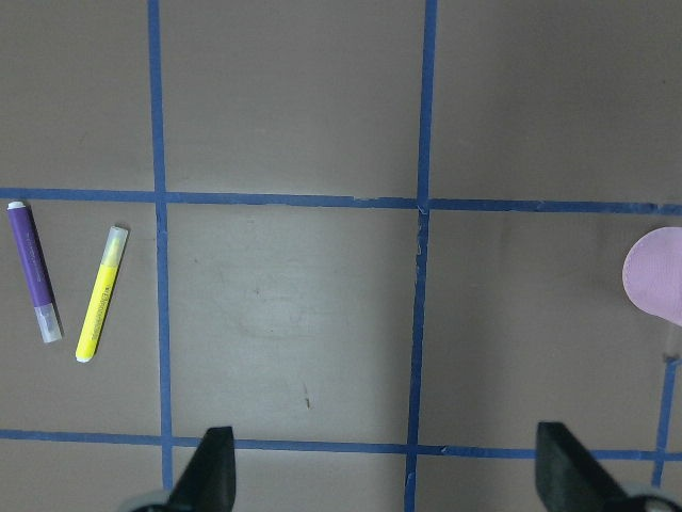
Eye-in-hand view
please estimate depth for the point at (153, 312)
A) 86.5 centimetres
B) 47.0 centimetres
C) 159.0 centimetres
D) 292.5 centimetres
B
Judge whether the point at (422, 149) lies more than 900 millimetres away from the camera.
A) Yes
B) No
B
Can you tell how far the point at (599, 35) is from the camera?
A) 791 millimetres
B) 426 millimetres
B
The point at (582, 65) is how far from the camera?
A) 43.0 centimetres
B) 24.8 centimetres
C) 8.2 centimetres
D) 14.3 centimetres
A
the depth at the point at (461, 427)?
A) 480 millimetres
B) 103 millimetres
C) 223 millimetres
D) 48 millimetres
A
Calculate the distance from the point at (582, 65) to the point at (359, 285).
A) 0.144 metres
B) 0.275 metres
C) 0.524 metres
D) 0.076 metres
B
